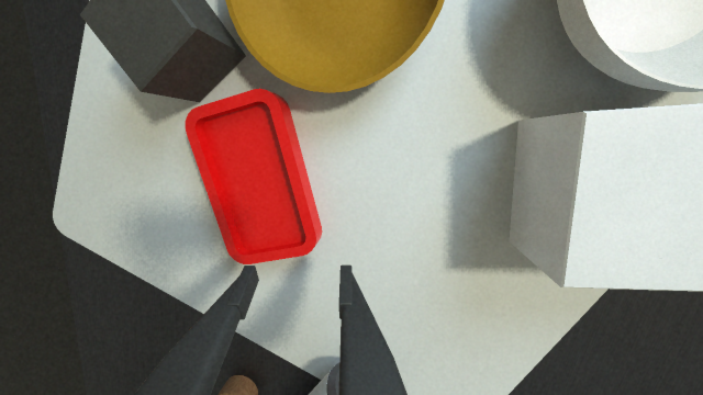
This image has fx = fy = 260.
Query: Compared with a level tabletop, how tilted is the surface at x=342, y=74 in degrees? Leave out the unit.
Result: 45
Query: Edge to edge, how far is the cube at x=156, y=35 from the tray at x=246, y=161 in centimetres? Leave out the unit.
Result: 0.8
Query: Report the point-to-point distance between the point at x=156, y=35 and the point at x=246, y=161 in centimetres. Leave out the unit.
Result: 8.0
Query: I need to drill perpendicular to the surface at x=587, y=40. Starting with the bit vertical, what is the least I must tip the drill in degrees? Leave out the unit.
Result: 85
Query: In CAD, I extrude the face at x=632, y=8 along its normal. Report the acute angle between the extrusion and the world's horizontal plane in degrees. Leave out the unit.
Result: 90
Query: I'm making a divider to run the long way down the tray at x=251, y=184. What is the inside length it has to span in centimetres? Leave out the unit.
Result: 9.8
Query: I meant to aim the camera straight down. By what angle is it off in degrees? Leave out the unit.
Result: 16
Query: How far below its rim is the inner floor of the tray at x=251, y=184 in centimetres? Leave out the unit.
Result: 0.8
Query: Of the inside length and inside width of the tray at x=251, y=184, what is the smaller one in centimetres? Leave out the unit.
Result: 5.5
